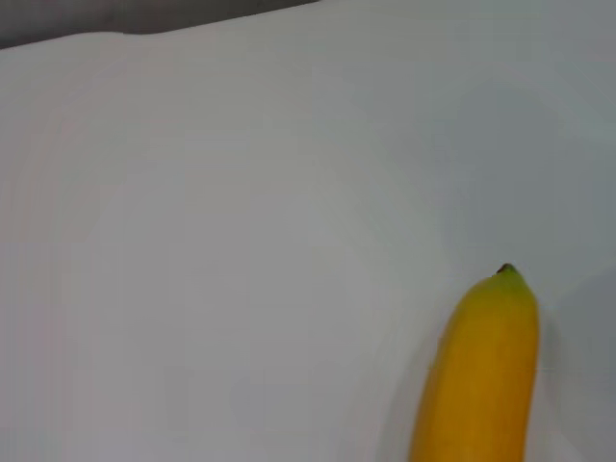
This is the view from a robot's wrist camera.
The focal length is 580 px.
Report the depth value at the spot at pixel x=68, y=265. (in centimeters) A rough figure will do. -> 30 cm
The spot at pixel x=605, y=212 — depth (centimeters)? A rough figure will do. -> 31 cm
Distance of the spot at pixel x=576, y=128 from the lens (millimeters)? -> 360 mm
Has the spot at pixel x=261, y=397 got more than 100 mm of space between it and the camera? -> Yes
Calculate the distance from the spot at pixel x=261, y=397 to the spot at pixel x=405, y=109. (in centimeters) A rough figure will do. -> 22 cm
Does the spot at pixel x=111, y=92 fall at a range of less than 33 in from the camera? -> Yes
